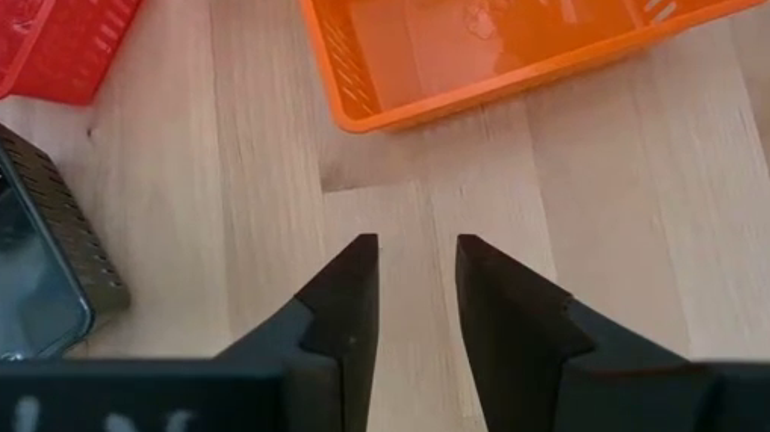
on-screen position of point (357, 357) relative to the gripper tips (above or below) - below
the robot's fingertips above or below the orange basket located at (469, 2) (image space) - below
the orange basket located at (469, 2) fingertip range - 15.4 cm
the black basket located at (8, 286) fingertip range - 21.4 cm
